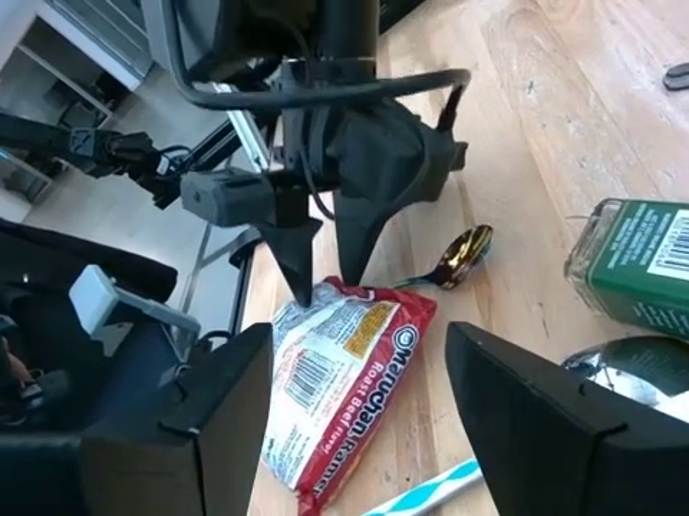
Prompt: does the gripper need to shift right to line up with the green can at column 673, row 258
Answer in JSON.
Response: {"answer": true}

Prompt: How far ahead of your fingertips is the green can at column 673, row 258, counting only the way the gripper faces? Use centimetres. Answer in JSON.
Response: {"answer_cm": 6.1}

